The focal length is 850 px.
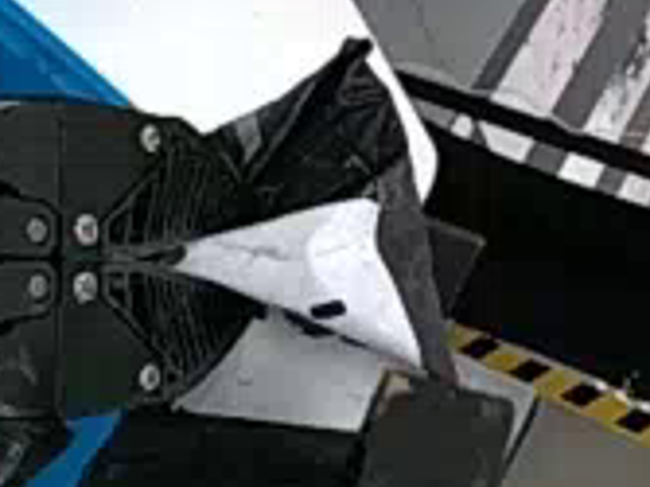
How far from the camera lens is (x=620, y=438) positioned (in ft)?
8.109

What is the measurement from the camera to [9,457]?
43.7 cm

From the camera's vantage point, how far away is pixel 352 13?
60.5 cm

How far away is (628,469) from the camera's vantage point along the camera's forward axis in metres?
2.417

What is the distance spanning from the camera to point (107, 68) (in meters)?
0.474

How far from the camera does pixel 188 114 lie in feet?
1.730

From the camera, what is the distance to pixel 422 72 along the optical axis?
214.9 cm

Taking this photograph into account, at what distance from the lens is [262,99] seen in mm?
569

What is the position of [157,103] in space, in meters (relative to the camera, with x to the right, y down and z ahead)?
(-0.089, -0.078, 0.506)
